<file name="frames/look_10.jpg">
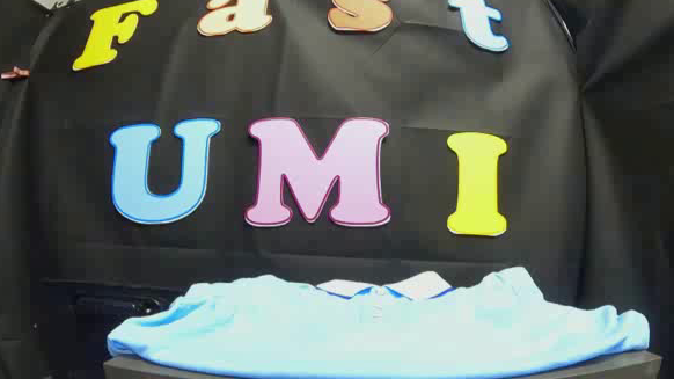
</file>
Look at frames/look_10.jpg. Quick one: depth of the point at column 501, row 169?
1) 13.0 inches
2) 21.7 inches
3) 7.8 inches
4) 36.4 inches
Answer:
4)
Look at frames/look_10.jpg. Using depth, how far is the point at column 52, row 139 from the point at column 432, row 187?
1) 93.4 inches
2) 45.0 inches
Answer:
2)
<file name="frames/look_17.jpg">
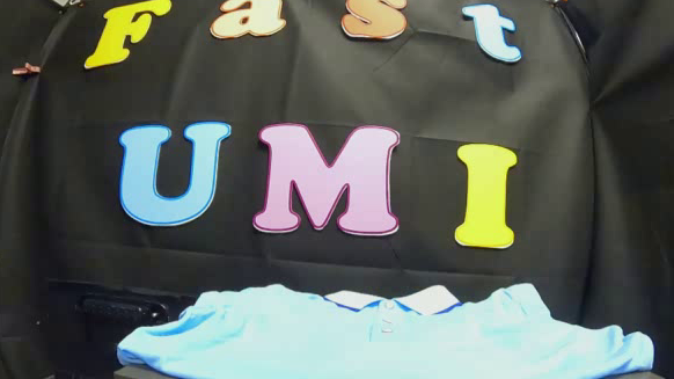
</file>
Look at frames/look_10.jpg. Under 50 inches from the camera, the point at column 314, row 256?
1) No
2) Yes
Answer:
2)
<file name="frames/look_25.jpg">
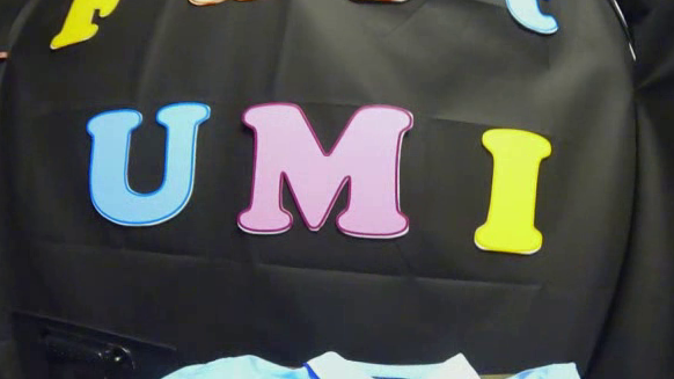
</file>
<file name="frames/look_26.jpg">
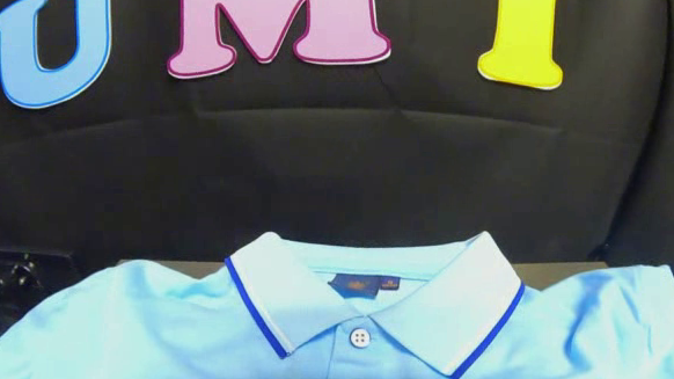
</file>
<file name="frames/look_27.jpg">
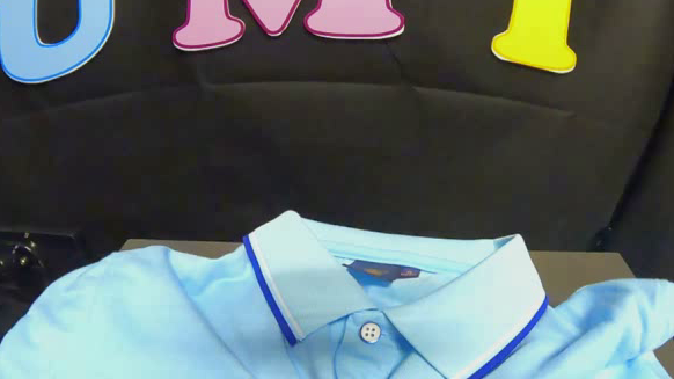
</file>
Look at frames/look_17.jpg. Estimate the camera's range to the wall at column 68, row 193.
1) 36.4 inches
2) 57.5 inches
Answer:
1)
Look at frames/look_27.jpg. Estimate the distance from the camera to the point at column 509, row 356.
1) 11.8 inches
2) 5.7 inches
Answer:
2)
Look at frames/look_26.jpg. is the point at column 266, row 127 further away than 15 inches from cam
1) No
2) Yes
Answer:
2)
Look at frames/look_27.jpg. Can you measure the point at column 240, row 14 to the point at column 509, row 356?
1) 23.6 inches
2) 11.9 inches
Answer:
1)
